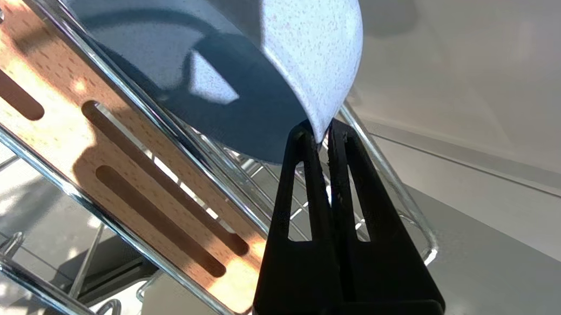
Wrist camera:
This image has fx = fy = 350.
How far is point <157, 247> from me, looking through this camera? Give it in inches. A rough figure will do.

7 inches

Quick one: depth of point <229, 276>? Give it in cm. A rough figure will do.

20 centimetres

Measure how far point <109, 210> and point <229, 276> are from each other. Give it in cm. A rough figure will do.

7 centimetres

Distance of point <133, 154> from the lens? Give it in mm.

166 millimetres

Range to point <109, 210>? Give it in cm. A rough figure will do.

17 centimetres

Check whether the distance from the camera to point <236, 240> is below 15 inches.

Yes

